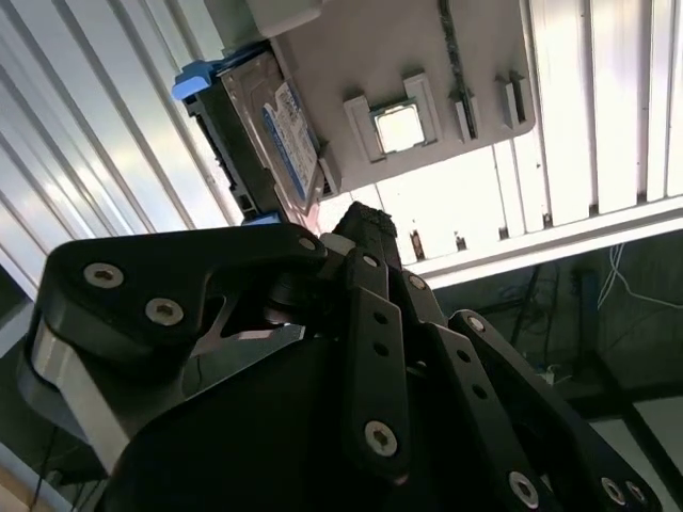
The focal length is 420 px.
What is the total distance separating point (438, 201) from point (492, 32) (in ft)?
0.46

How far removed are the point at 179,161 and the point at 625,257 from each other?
4.687 feet

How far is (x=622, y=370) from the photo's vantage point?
1.59 m

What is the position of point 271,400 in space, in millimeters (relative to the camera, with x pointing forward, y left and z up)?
(73, 12, -25)

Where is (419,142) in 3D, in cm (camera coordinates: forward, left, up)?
(33.3, -6.3, 8.7)

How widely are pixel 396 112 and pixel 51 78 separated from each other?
0.912 feet

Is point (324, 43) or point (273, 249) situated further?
point (324, 43)

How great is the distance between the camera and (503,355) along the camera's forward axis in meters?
0.11

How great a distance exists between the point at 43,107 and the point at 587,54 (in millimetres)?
436

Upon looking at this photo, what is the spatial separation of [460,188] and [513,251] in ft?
0.29

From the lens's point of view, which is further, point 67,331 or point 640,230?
point 640,230

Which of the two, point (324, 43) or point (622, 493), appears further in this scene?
point (324, 43)

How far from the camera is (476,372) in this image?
9.4cm

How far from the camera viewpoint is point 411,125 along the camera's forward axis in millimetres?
325

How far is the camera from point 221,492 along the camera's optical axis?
0.06m

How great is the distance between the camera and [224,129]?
0.650ft

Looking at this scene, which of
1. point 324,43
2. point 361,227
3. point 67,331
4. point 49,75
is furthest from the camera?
point 49,75

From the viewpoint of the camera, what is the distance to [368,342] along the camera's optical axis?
8.6cm

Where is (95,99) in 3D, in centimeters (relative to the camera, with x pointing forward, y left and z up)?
(34.4, 20.1, 12.6)

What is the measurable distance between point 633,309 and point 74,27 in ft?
5.55

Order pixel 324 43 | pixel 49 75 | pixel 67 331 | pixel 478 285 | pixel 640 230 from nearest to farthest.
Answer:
pixel 67 331
pixel 324 43
pixel 49 75
pixel 640 230
pixel 478 285

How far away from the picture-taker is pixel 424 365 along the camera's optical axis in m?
0.10

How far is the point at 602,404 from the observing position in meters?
1.62
